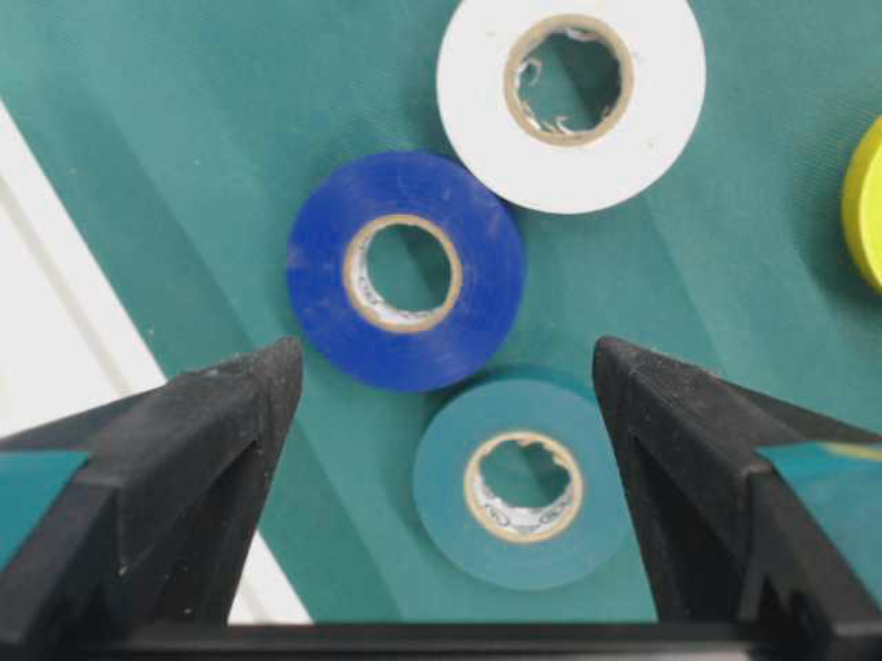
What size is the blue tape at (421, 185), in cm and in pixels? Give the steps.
True span: about 7.4 cm
Edge pixels: (314, 194), (495, 349)
Span in pixels = sqrt((495 - 314)^2 + (349 - 194)^2) = 238 px
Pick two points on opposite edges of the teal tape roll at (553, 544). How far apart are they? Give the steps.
True span: about 7.0 cm
Edge pixels: (491, 383), (542, 588)
Span in pixels = sqrt((542 - 491)^2 + (588 - 383)^2) = 211 px
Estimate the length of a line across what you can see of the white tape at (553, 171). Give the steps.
True span: about 7.4 cm
Edge pixels: (440, 106), (700, 106)
Span in pixels = 700 - 440 = 260 px
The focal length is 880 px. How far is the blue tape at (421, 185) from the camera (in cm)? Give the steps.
Depth = focal length * true span / span in pixels = 880 * 7.4 / 238 = 27.4 cm
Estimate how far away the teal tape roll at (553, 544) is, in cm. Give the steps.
Depth = focal length * true span / span in pixels = 880 * 7.0 / 211 = 29.2 cm
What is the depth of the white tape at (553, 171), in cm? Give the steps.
Depth = focal length * true span / span in pixels = 880 * 7.4 / 260 = 25.0 cm
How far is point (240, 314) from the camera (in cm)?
30.0
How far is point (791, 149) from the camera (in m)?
0.263
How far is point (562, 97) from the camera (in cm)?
26.9
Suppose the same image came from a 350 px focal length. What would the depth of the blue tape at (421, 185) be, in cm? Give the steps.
Depth = focal length * true span / span in pixels = 350 * 7.4 / 238 = 10.9 cm
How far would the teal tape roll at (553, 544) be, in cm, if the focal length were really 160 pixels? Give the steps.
Depth = focal length * true span / span in pixels = 160 * 7.0 / 211 = 5.3 cm
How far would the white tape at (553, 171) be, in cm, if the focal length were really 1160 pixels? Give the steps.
Depth = focal length * true span / span in pixels = 1160 * 7.4 / 260 = 33.0 cm
